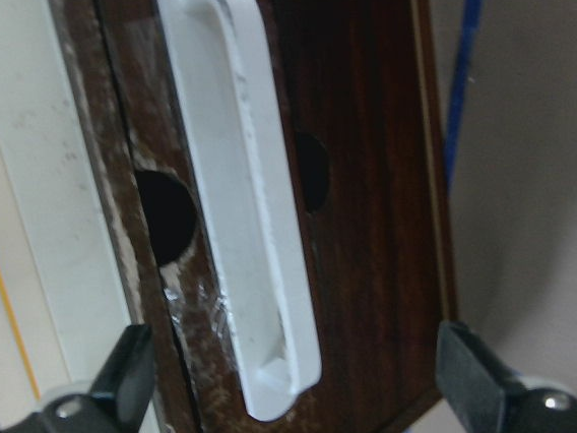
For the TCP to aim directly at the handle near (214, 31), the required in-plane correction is 1.1 inches to the left and 3.9 inches up.
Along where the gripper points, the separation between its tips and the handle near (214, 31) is 1.5 inches.
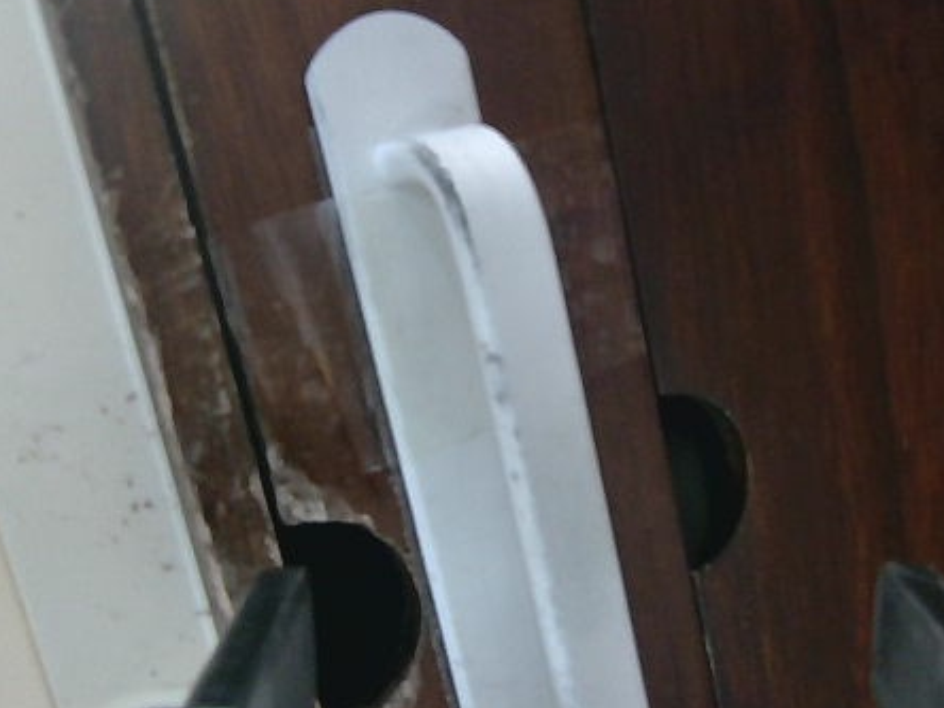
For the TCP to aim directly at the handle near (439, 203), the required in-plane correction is 0.9 inches to the left and 2.3 inches up.
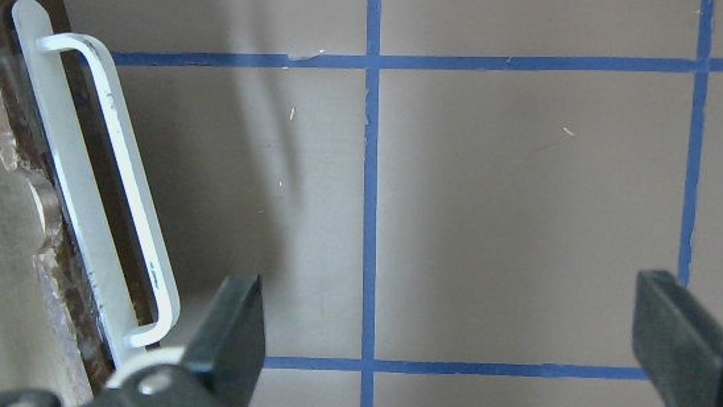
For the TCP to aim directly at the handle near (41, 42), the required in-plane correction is 7.6 inches to the left and 2.1 inches up.
